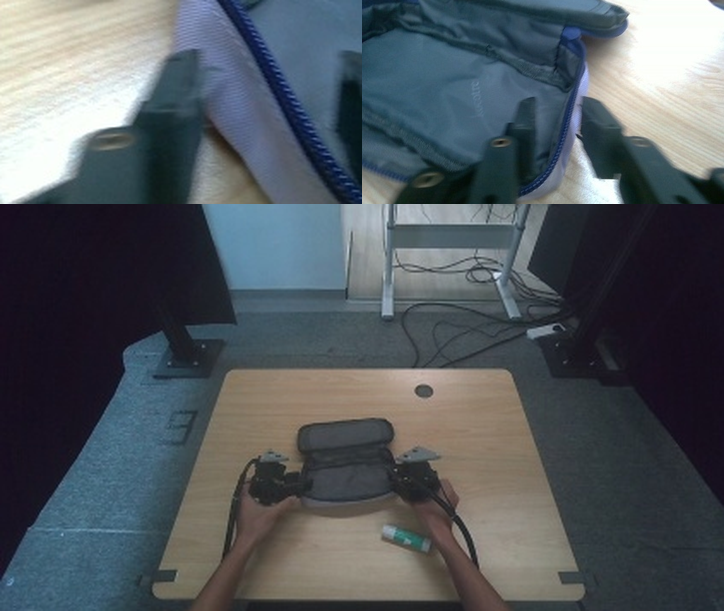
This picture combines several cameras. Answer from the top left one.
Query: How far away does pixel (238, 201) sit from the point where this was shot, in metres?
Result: Looks like 0.11 metres.
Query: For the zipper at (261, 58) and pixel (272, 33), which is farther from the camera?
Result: I think pixel (272, 33).
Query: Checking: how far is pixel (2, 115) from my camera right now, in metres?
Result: The camera is 0.12 metres from pixel (2, 115).
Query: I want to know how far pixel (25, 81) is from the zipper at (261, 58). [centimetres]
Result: The distance is about 8 centimetres.
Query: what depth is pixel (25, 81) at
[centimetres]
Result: I'd estimate 12 centimetres.
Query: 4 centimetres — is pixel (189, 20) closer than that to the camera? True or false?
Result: False
